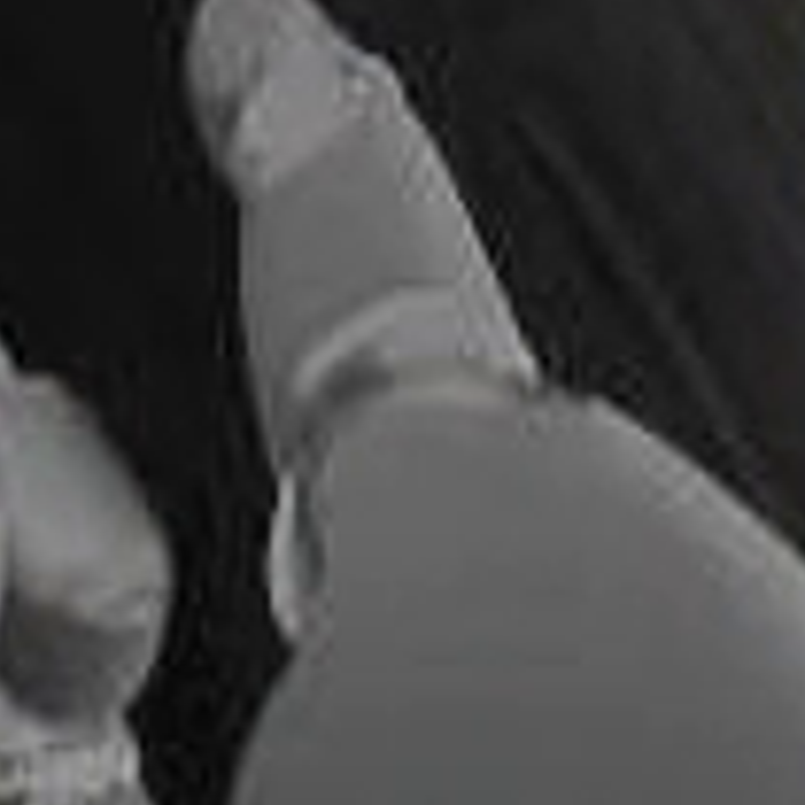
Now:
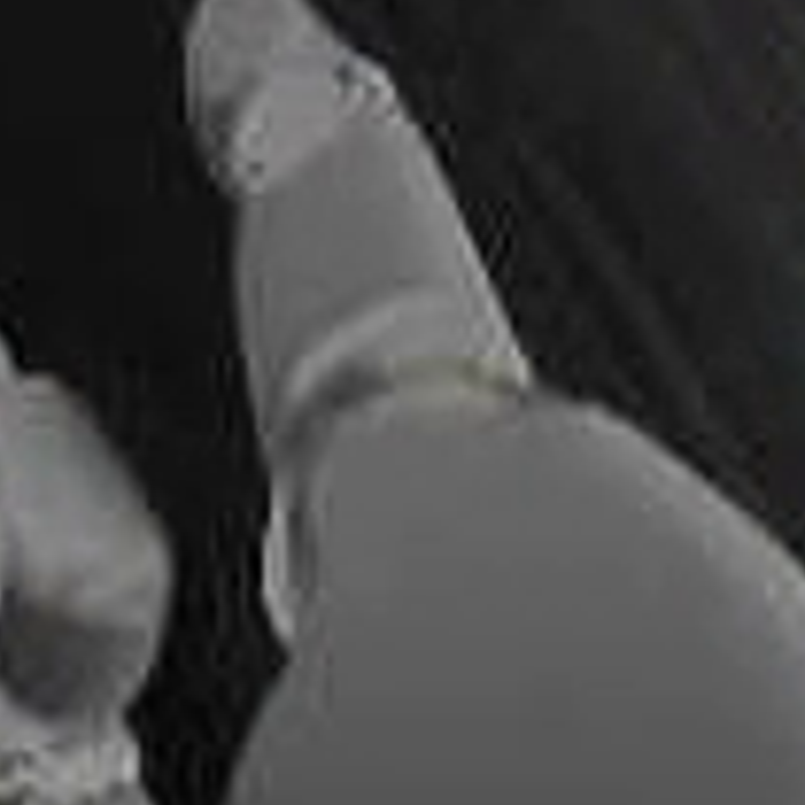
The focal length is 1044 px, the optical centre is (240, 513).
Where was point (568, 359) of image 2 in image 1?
[576, 347]
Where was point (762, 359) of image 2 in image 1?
[767, 342]
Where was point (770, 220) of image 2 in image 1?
[777, 203]
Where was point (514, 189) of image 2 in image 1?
[523, 164]
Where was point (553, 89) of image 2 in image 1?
[563, 64]
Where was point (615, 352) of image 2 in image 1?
[623, 330]
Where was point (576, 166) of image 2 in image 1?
[585, 143]
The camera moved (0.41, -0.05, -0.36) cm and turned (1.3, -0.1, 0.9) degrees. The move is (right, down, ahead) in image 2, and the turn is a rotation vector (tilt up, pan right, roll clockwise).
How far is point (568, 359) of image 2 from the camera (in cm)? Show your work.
In image 1: (576, 347)
Lens distortion: too large to triangulate
Estimated depth ~ 95.0 cm
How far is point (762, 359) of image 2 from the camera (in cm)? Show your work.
In image 1: (767, 342)
Lens distortion: too large to triangulate
Estimated depth ~ 122.2 cm
